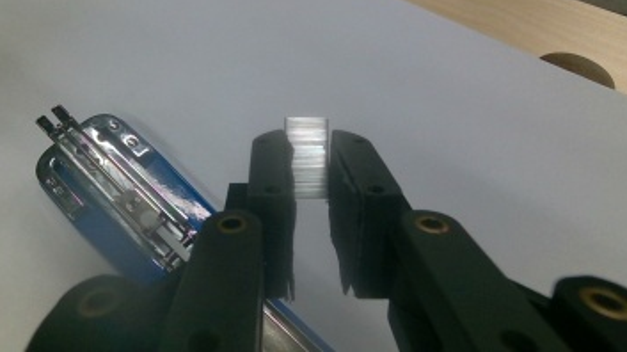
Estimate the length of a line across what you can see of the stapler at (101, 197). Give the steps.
Physical size ≈ 5.4 cm
Endpoints: (74, 225), (151, 148)
Size in pixels = √((151 − 74)² + (225 − 148)²) = 109 px
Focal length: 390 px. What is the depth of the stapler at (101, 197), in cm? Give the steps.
Distance = focal length × physical size ÷ size in pixels = 390 × 5.4 ÷ 109 = 19.3 cm
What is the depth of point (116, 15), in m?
0.30
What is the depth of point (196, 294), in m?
0.05
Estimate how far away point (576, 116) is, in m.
0.22
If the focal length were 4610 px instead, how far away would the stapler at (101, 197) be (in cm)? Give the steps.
Distance = focal length × physical size ÷ size in pixels = 4610 × 5.4 ÷ 109 = 228.4 cm
